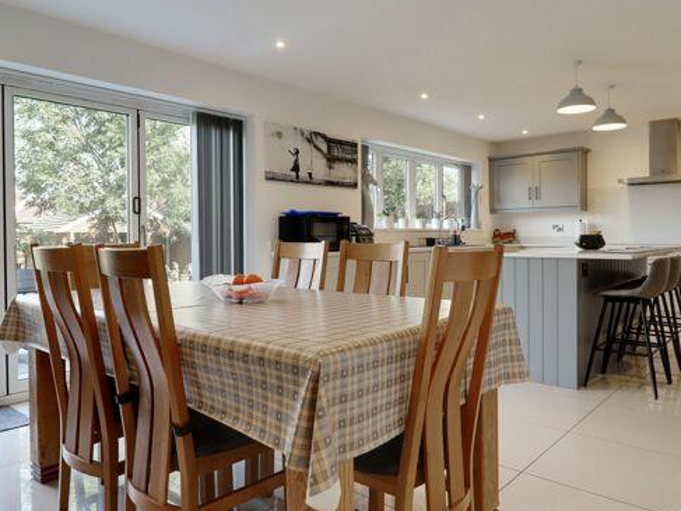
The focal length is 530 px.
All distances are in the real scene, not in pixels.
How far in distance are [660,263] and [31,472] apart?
12.2 feet

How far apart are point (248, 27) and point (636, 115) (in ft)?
16.0

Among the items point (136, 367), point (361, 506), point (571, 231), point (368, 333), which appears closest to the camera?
point (368, 333)

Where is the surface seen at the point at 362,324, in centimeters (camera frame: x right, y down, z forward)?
(7, 20, 152)

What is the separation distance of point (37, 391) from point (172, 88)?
8.35 feet

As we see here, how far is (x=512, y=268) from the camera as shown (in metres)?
3.88

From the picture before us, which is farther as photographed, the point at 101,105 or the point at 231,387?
the point at 101,105

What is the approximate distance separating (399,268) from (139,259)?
1.33 meters

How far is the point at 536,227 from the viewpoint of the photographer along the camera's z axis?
7.68m

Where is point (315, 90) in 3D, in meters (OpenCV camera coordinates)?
(-0.24, -1.60, 5.11)

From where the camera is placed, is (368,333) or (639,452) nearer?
(368,333)

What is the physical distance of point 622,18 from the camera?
3.41 m

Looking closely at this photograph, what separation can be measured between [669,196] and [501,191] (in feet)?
6.89

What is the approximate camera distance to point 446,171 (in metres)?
7.50

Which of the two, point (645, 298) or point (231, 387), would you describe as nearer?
point (231, 387)

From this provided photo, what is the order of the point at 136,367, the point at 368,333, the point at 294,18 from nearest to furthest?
the point at 368,333, the point at 136,367, the point at 294,18

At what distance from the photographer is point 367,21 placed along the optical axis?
3.48 meters

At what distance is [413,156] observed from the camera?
6.83 m

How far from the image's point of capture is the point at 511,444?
8.69 ft

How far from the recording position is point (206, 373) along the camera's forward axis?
56.4 inches

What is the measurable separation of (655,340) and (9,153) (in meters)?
5.37

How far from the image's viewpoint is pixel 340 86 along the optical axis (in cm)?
498

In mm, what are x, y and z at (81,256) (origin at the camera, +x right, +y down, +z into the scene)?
(-816, 4, 1686)
